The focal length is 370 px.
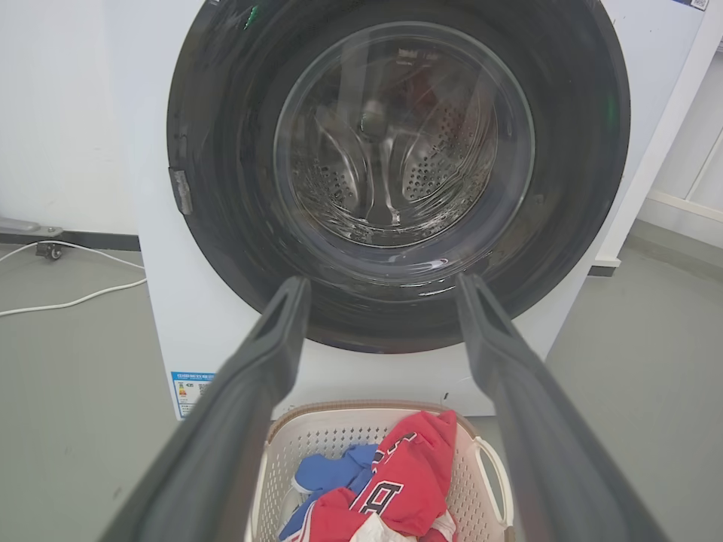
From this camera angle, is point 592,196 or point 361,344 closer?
point 592,196

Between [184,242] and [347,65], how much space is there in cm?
27.8

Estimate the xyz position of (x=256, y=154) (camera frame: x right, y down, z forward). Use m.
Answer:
(-0.114, -0.127, 0.410)

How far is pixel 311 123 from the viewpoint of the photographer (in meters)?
0.42

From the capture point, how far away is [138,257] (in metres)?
1.09

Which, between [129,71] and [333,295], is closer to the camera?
[129,71]

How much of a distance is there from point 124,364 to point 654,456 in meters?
1.06

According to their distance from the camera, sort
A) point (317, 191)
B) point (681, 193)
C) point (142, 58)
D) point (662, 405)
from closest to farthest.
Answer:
point (142, 58) → point (317, 191) → point (662, 405) → point (681, 193)

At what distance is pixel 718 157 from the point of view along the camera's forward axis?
4.352ft

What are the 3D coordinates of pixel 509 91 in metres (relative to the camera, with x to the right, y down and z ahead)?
(0.158, -0.194, 0.377)

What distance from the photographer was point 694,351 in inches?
36.91

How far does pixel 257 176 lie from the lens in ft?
1.39

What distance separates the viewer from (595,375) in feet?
2.76

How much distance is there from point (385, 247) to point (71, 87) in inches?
34.16

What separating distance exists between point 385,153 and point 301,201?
0.12 metres

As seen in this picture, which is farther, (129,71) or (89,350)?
(89,350)

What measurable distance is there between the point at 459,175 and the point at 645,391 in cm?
76.1

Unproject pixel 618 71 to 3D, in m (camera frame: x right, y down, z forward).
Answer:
(0.254, -0.199, 0.330)

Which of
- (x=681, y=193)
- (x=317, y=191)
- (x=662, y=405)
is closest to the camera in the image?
(x=317, y=191)

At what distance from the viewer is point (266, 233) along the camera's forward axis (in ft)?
1.47

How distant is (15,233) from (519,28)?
1.28 meters

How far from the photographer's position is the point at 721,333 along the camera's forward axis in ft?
3.32

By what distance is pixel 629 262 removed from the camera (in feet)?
4.52
